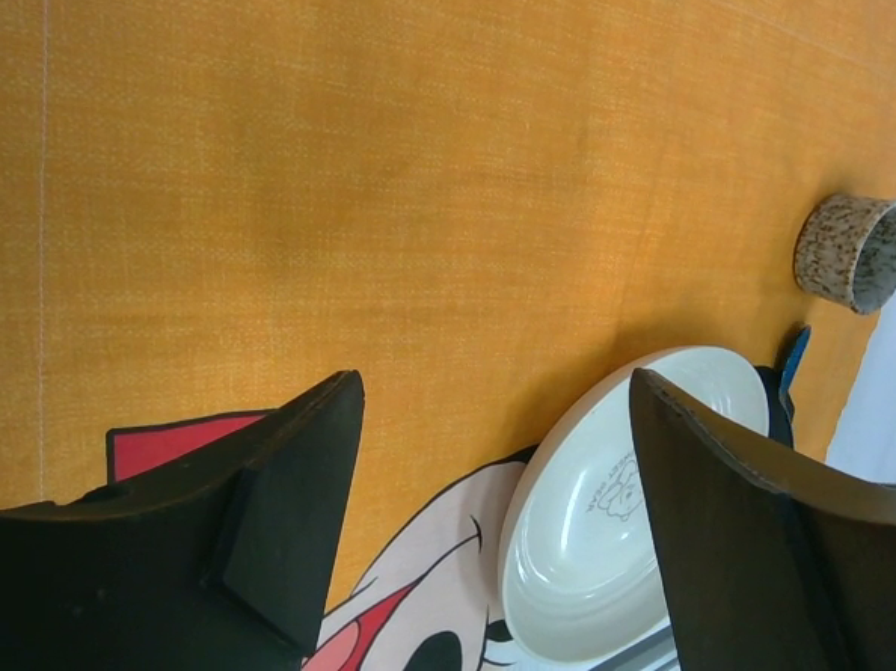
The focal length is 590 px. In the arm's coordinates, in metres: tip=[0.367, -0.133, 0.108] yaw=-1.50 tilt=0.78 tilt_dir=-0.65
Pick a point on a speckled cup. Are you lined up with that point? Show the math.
Speckled cup: pixel (856, 252)
Where the gripper would land if lowered vertically: (365, 300)
Error right in the picture ~ 0.281 m
Error up in the picture ~ -0.010 m (measured in the arm's xy plane; from this camera angle, the point appears above the landing spot)
Picture right, in the arm's axes = (cos(yaw), sin(yaw)) = (cos(-1.50), sin(-1.50)) = (0.071, -0.997)
Picture up, in the arm's axes = (-sin(yaw), cos(yaw)) = (0.997, 0.071)
Move = error right * picture right + error up * picture up = 0.281 * (0.071, -0.997) + (-0.010) * (0.997, 0.071) = (0.010, -0.281) m
New position = tip + move = (0.367, -0.133) + (0.010, -0.281) = (0.377, -0.414) m
Distance to move = sqrt(0.010**2 + (-0.281)**2) = 0.281 m
Lined up (within 0.02 m)? 0.281 >= 0.02, so no
